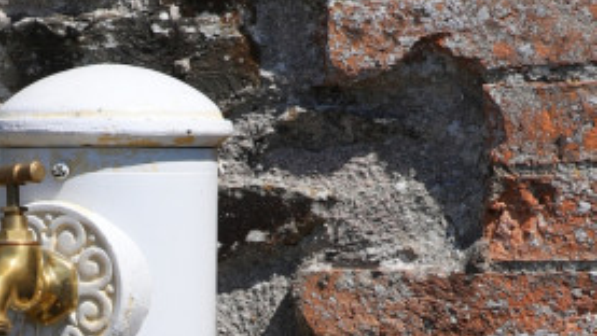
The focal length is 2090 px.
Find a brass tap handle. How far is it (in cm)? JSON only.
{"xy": [14, 177], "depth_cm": 126.1}
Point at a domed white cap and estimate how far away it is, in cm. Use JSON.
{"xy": [108, 110], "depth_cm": 127.9}
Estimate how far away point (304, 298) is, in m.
1.515
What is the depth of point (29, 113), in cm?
129.5
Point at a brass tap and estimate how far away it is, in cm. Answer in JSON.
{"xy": [18, 266], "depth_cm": 124.5}
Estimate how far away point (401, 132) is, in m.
1.505
